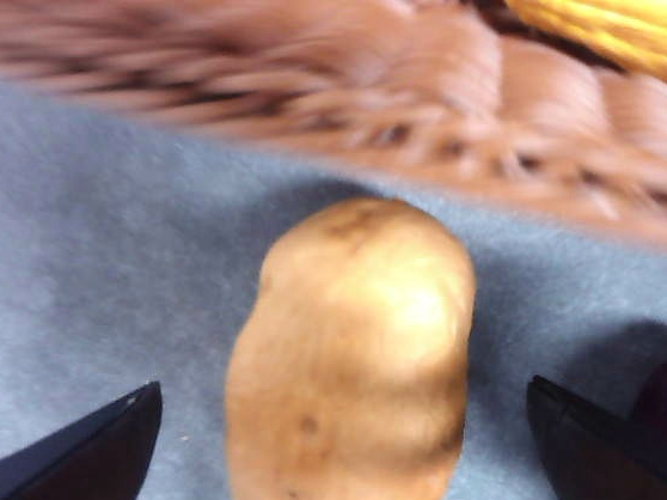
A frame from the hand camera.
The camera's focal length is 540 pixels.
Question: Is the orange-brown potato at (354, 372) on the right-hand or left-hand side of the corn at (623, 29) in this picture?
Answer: Left

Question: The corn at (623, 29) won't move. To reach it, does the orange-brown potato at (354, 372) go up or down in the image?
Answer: Up

